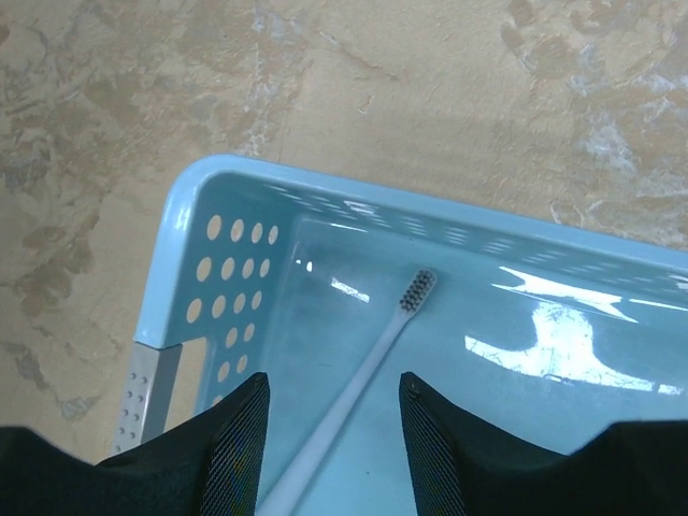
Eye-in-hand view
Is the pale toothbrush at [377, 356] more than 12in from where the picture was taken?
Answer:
no
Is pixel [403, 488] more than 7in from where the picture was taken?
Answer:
yes
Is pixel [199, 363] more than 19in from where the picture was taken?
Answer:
no
